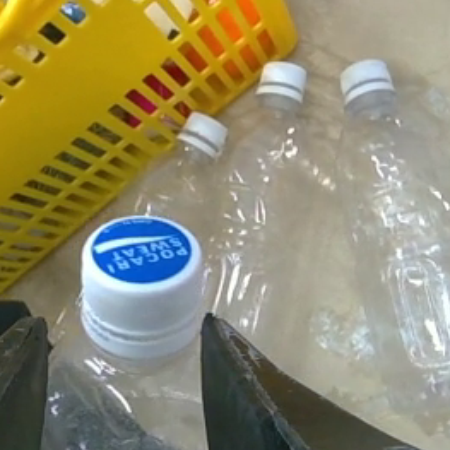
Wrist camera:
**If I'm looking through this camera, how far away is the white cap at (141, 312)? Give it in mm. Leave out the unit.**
158

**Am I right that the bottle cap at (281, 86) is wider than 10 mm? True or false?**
True

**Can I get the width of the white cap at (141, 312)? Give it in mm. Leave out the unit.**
29

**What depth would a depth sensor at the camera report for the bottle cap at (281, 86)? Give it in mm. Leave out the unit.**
444

